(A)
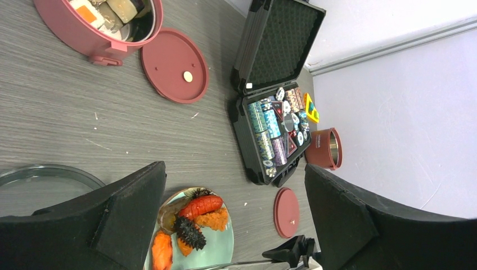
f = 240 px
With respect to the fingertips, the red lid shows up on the left side of the frame.
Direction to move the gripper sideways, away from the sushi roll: right.
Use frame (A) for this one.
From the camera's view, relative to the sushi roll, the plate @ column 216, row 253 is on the right.
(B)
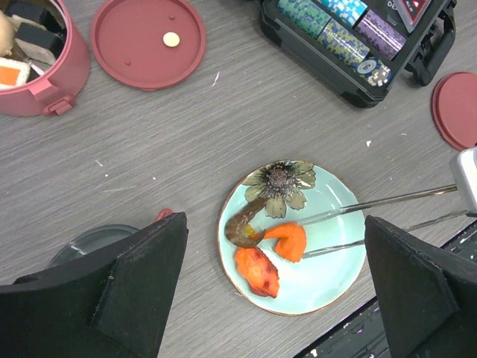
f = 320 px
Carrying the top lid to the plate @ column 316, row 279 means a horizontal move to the right in the frame.
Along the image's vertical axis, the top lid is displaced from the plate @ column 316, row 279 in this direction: up.
